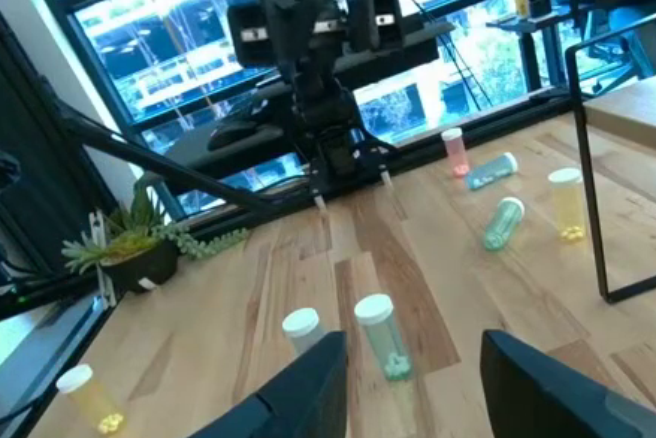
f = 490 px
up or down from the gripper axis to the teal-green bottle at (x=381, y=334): down
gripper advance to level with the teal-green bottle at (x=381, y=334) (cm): 20
